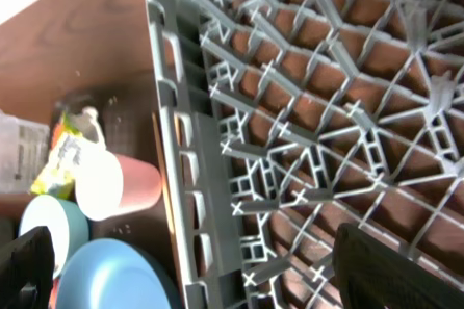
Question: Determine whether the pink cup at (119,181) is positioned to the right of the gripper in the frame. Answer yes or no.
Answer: No

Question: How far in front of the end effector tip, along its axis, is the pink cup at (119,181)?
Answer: 0.236 metres

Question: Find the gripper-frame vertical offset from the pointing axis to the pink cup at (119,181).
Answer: Down 0.132 metres

